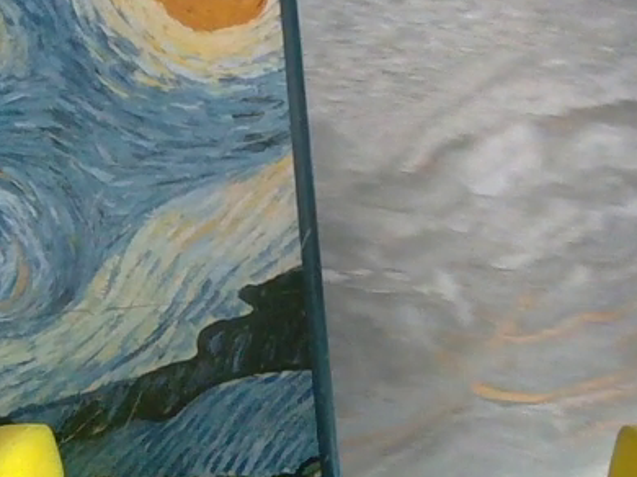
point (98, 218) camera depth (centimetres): 9.5
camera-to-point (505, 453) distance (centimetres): 17.2
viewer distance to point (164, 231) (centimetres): 9.5
